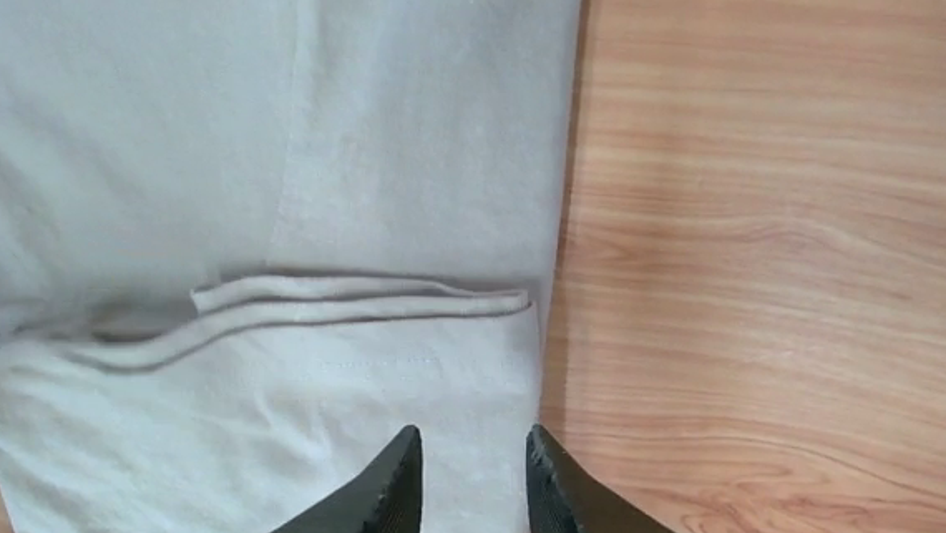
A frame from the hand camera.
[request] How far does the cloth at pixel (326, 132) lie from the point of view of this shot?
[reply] 19.1 centimeters
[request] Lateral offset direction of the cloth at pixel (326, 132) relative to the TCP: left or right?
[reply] left
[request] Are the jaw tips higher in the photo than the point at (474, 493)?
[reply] yes
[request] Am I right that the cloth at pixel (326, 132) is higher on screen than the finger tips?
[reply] yes
